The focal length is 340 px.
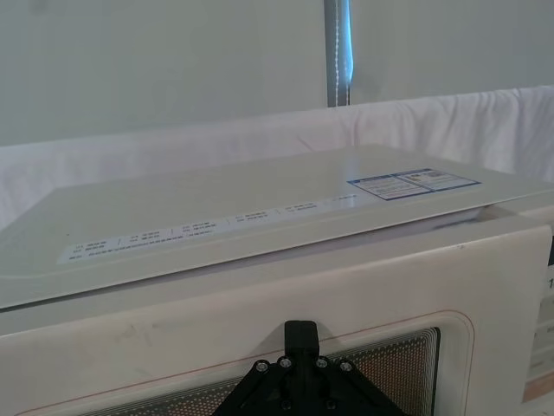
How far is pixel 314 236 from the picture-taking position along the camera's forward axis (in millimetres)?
206

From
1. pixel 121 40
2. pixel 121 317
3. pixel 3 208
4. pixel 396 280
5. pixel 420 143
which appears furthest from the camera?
pixel 121 40

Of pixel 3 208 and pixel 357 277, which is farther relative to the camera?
pixel 3 208

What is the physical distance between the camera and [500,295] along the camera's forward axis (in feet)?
0.682

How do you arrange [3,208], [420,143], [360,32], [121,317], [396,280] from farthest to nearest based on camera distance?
[360,32]
[420,143]
[3,208]
[396,280]
[121,317]

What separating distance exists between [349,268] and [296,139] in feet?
1.231

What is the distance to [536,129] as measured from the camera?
67.5 cm

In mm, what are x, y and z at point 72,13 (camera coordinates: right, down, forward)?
(-378, -356, 619)

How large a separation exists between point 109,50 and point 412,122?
58.2 centimetres

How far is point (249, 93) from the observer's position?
0.748 metres

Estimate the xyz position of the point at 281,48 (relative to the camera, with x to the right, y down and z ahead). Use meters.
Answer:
(0.005, -0.347, 0.738)

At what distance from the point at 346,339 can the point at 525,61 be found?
3.404ft

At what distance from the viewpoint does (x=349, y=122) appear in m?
0.552

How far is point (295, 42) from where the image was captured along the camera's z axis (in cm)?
74.2

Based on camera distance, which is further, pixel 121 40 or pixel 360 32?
pixel 360 32

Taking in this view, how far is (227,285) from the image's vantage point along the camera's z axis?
6.81 inches

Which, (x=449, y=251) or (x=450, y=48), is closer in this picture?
(x=449, y=251)

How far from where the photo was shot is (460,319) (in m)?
0.205

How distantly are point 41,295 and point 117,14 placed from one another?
0.649 meters

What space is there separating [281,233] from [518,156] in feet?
2.205

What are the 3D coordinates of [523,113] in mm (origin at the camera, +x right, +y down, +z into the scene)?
(471, -185, 656)

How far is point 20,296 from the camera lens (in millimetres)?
171

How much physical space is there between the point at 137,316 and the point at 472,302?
18.7 cm
